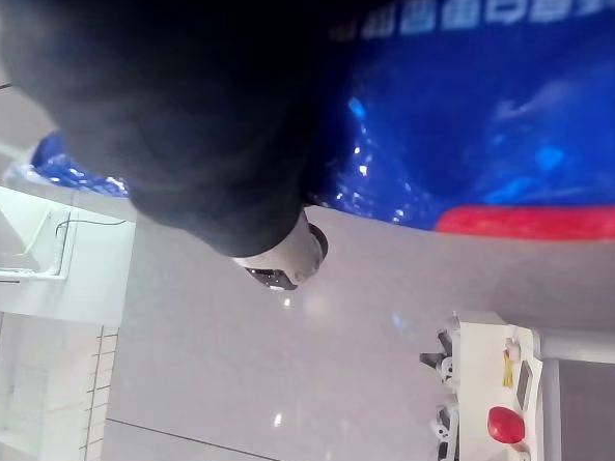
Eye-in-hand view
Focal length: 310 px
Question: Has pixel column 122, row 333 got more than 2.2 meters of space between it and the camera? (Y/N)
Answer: N.

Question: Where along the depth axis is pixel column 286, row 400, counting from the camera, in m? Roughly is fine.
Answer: 1.2 meters.

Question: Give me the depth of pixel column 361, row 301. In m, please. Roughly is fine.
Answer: 1.3 meters.

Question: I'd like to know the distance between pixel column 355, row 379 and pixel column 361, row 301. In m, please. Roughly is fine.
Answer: 0.3 meters.

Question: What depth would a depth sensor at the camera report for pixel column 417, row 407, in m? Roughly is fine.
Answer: 1.2 meters.

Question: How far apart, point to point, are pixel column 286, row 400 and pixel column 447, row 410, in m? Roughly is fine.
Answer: 0.6 meters.

